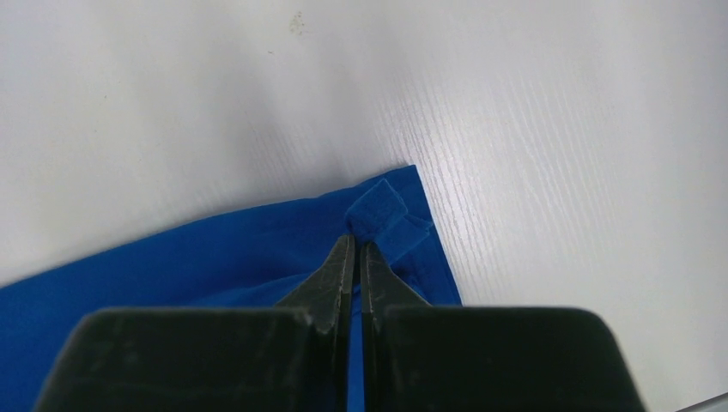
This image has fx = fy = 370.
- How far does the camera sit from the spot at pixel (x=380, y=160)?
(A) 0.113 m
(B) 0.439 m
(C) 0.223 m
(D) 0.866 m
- (C) 0.223 m
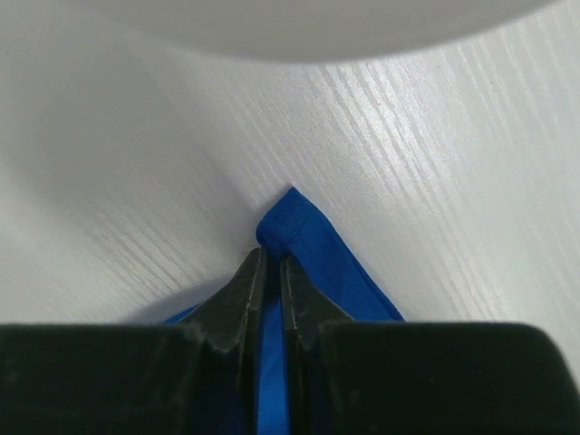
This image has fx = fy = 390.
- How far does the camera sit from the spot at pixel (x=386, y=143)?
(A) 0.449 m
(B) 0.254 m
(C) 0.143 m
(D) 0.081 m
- (C) 0.143 m
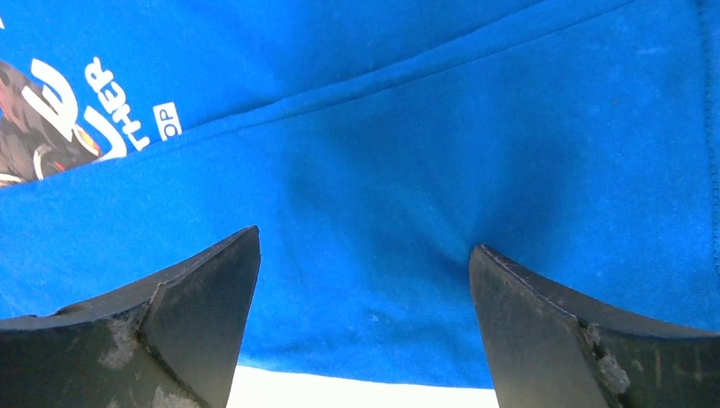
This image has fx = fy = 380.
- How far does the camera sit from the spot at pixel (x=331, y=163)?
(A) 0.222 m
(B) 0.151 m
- (B) 0.151 m
